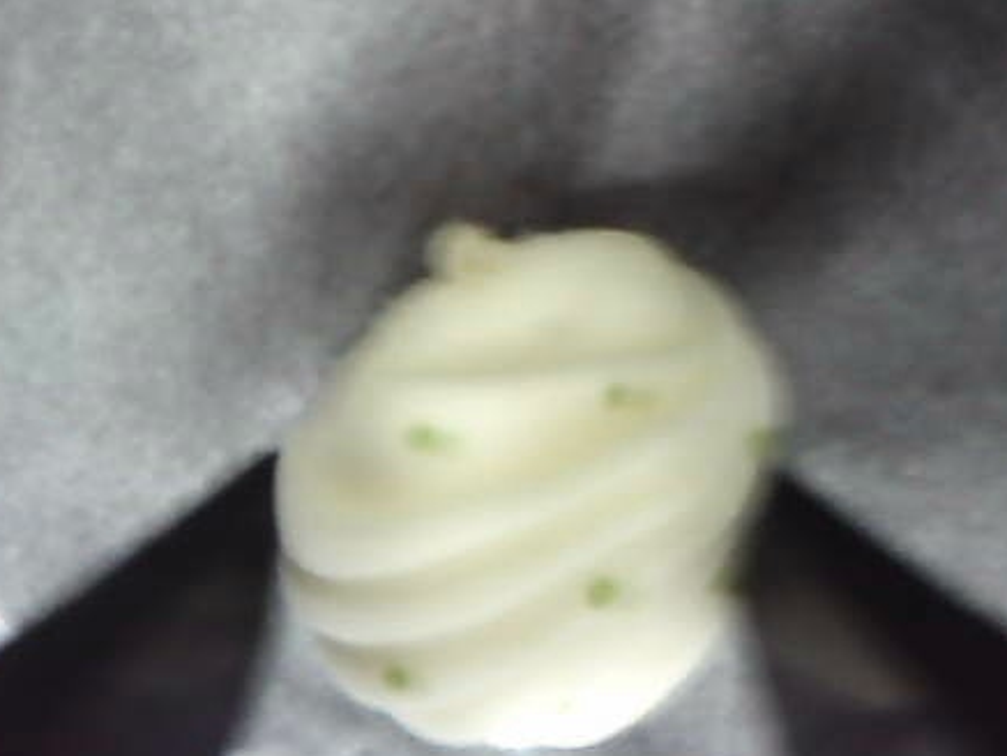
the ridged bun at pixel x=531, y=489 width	0.044 m
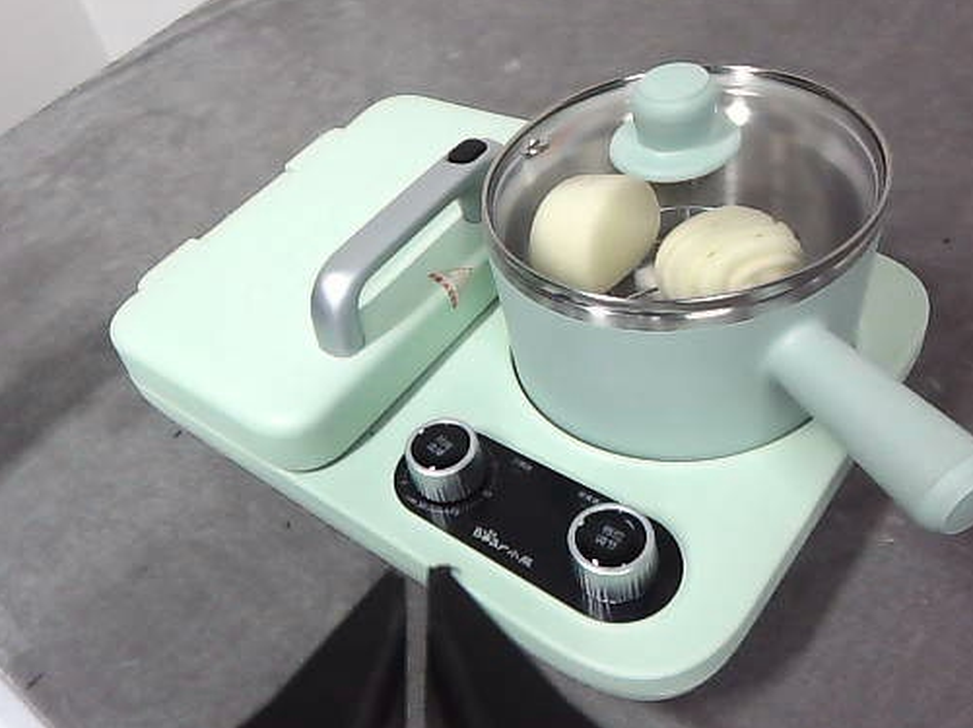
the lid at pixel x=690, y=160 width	0.102 m
